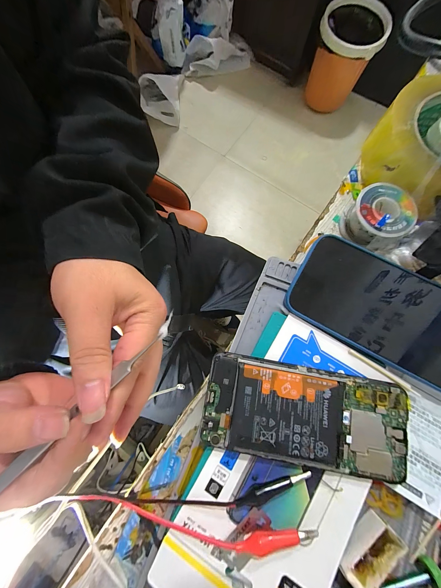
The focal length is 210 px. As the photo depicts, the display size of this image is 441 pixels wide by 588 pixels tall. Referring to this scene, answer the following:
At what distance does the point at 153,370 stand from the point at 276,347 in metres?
0.109

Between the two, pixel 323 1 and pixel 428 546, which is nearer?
pixel 428 546

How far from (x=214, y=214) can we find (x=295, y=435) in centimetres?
101.4

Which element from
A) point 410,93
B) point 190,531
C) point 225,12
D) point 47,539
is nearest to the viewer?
point 190,531

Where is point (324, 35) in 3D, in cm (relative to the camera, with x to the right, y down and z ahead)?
(44.3, -110.4, 91.7)

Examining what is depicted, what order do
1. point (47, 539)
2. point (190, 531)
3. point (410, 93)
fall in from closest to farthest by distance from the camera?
point (190, 531) < point (410, 93) < point (47, 539)

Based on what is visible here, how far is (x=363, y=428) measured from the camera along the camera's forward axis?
17.2 cm

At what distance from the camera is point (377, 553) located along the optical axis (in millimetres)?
162

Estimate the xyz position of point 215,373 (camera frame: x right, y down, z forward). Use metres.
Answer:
(-0.004, 0.067, 0.181)

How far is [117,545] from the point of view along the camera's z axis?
0.175m

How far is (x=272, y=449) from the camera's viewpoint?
6.50 inches

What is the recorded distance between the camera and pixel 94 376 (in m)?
0.127

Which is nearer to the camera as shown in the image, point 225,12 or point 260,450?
point 260,450

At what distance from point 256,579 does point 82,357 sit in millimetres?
205

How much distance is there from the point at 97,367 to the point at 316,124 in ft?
5.124

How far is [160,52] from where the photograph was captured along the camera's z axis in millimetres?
1074

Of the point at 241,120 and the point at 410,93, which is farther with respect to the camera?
the point at 241,120

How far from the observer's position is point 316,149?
3.804 feet

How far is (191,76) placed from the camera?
1.164 meters

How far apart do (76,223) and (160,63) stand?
1359 mm

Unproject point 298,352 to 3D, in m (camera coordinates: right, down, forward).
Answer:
(0.070, 0.052, 0.190)

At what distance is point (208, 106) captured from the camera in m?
1.175

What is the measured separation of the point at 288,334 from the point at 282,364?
0.092ft
